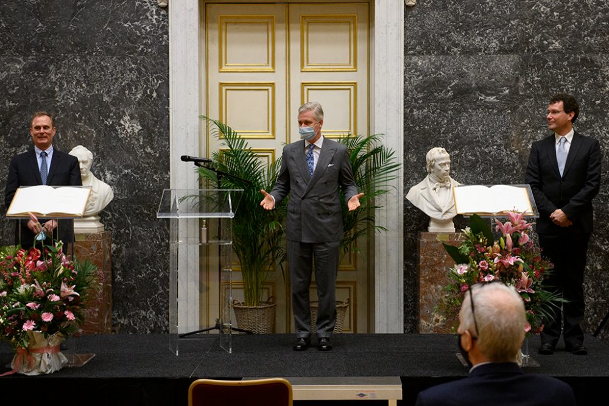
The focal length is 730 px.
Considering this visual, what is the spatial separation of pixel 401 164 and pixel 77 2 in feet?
10.5

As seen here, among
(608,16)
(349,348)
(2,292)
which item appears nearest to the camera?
(2,292)

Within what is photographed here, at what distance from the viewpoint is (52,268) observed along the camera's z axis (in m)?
4.49

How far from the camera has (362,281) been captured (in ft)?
22.3

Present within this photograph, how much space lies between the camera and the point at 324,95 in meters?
6.75

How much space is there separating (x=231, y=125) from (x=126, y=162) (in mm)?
1015

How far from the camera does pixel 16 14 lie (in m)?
6.52

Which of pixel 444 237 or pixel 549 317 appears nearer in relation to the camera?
pixel 549 317

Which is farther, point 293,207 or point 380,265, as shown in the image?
point 380,265

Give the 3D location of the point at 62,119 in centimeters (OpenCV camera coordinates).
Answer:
(-216, -75, 652)

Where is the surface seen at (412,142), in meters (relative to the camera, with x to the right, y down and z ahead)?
(0.95, -0.54, 6.43)

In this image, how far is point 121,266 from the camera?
649cm

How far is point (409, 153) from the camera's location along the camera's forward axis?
6.43m

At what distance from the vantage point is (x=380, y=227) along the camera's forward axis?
6.32 m

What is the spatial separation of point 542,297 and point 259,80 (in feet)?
11.1

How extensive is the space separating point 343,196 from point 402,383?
2070 mm

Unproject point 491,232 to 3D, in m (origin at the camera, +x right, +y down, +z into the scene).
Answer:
(1.18, 0.19, 4.62)

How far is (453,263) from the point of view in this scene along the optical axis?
6.00 metres

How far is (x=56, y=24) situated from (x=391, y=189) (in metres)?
3.31

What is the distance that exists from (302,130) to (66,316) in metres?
2.05

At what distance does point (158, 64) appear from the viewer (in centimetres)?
649

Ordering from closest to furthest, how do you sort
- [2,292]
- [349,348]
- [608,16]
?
[2,292] → [349,348] → [608,16]

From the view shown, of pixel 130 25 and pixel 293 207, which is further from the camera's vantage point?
pixel 130 25
